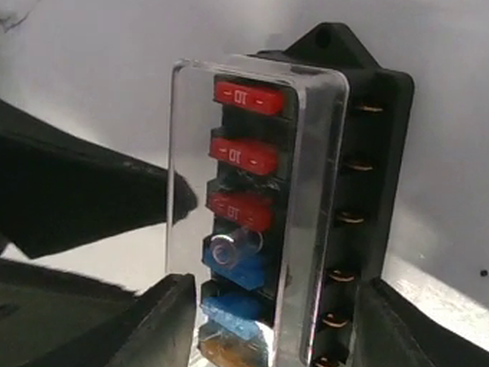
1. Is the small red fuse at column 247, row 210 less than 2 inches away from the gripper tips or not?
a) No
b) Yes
b
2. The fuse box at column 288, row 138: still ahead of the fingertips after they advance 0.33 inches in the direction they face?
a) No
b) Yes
b
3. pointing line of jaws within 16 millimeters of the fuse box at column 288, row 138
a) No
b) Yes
a
